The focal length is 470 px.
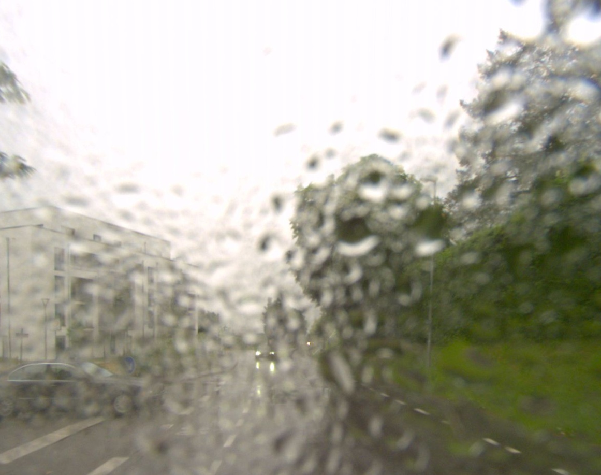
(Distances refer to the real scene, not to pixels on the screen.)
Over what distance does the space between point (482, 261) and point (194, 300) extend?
60.9 meters

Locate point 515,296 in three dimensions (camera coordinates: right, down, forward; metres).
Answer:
(7.06, 1.96, 15.63)

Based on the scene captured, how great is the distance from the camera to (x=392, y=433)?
844 cm

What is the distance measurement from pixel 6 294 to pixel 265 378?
37.2 m

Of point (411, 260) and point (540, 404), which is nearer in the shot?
point (540, 404)

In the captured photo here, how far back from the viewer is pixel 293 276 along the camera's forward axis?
36.6m

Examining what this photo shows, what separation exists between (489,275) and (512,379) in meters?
5.48

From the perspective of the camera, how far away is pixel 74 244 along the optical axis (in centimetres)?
5156

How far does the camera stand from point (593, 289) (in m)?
12.1

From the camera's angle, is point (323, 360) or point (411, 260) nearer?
point (411, 260)

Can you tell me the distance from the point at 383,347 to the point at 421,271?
9847 millimetres

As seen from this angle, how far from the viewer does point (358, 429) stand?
9.04 m

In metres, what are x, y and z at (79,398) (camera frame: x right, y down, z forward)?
(-5.28, 3.76, 10.55)

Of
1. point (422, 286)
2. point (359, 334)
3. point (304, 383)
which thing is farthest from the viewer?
point (359, 334)

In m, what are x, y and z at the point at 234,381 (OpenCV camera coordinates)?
(-3.10, 6.68, 21.20)

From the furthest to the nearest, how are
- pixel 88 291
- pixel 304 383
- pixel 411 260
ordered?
1. pixel 88 291
2. pixel 411 260
3. pixel 304 383

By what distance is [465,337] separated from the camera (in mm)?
19139

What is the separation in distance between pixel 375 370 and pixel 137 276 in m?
44.7

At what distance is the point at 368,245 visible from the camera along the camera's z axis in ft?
99.0

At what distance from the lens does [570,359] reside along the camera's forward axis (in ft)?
38.2

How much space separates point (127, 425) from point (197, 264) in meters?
65.2

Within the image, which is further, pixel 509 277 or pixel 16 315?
pixel 16 315

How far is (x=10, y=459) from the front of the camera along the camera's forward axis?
695 cm
